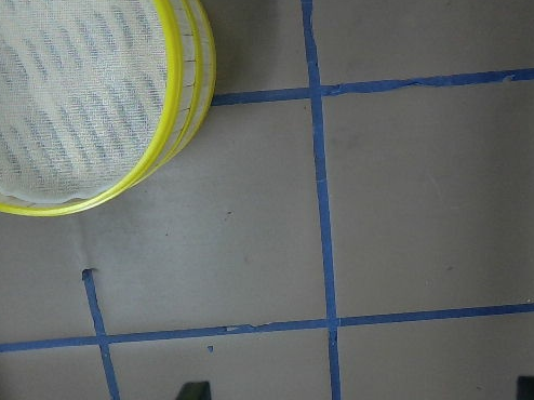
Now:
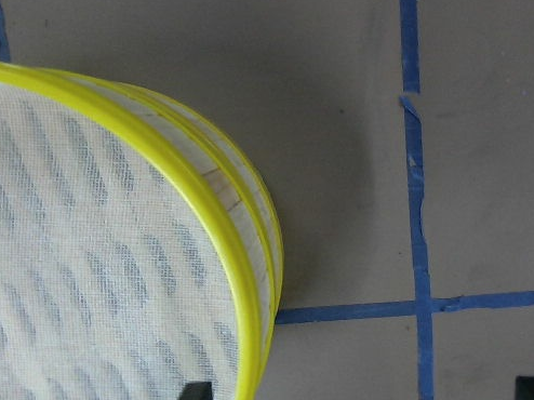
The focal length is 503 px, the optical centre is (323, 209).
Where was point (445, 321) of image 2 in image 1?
[331, 102]
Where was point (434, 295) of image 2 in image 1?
[322, 83]
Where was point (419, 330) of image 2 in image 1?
[313, 109]
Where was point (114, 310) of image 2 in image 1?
[95, 56]
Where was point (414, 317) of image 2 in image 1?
[309, 99]
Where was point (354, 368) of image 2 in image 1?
[268, 137]
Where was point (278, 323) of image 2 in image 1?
[214, 104]
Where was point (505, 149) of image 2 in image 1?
out of view
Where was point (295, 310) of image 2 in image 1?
[226, 95]
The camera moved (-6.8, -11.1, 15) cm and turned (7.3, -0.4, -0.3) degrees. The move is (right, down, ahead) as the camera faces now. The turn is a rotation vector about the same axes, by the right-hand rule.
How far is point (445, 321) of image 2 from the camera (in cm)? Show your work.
Match in image 1: (331, 102)
Lens distortion: small
Corrected for the turn = (331, 102) rotated by (-7.3, 0.4, 0.3) degrees = (335, 168)
Disparity in y = 168 - 321 = -153 px
Pixels from centre = 168 - 209 = -41 px
Depth = (focal length * move down - pixels from centre * move ahead) / disparity = (503 * (-11.1) - (-41) * 15) / (-153) = (-5583.3 - (-615)) / (-153) = -4968.3 / (-153) = 32.5 cm
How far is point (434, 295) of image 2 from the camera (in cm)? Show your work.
Match in image 1: (322, 83)
Lens distortion: small
Corrected for the turn = (322, 83) rotated by (-7.3, 0.4, 0.3) degrees = (326, 149)
Disparity in y = 149 - 295 = -146 px
Pixels from centre = 149 - 209 = -60 px
Depth = (focal length * move down - pixels from centre * move ahead) / disparity = (503 * (-11.1) - (-60) * 15) / (-146) = (-5583.3 - (-900)) / (-146) = -4683.3 / (-146) = 32.1 cm
